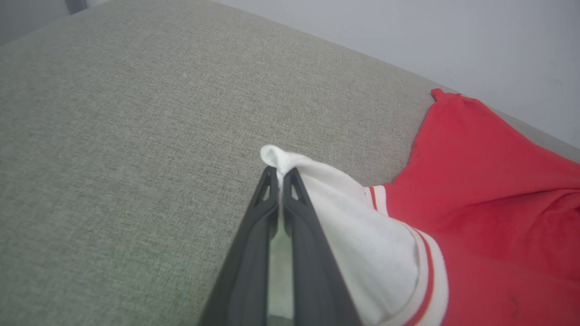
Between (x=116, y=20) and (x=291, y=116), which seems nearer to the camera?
(x=291, y=116)

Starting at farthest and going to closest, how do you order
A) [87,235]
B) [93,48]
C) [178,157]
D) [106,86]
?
[93,48]
[106,86]
[178,157]
[87,235]

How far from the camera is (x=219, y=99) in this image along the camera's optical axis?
20.6cm

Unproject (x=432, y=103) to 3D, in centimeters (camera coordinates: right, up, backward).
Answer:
(20.6, 7.5, -31.1)

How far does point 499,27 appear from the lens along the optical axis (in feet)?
1.50

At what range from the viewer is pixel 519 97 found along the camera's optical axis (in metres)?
0.55

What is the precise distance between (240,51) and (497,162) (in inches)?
13.00

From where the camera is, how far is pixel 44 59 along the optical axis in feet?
0.64

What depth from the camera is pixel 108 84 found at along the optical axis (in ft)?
0.62

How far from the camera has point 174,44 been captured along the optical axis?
24.9cm

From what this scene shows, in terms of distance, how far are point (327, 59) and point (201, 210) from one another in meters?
0.27

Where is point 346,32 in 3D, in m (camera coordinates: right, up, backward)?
(0.140, 0.299, -0.529)

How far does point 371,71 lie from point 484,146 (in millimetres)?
179

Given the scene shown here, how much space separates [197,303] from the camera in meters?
0.12

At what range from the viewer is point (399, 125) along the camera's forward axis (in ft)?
0.83

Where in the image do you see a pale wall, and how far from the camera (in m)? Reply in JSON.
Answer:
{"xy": [453, 41], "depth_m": 0.497}

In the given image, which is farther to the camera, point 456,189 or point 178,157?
point 456,189

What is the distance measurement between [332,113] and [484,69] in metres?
0.55
